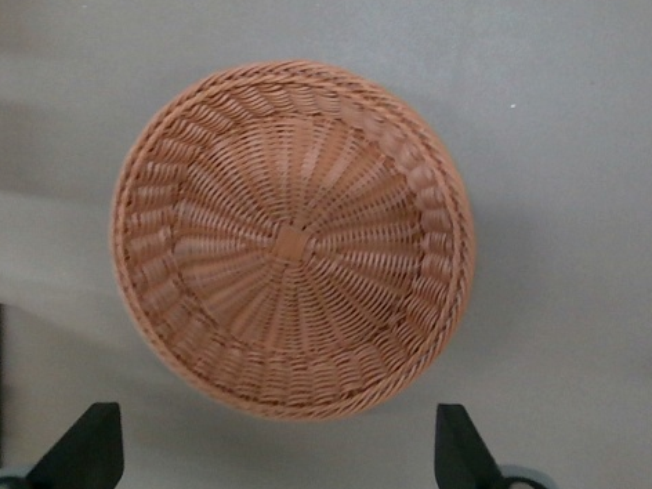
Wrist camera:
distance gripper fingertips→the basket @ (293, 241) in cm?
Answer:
roughly 30.6 cm
